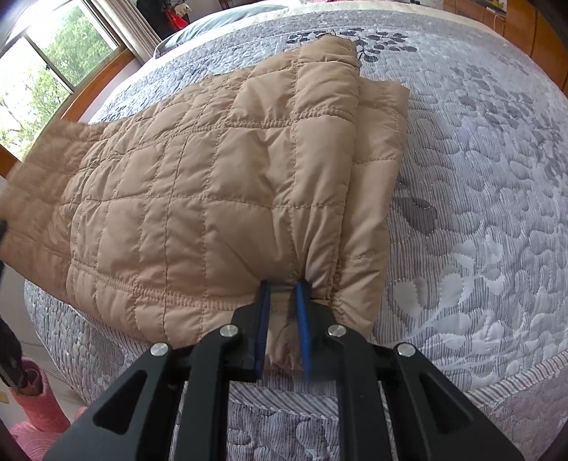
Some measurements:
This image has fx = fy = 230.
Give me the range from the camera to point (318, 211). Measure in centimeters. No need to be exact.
Roughly 11 centimeters.

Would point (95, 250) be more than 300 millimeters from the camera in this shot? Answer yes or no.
No.

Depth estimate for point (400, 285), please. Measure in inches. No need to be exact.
Roughly 5 inches.

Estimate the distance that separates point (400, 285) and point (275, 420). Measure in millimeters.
Roughly 116 millimeters.

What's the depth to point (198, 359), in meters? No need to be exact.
Roughly 0.06 meters.

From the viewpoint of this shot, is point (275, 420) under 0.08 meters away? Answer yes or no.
No.

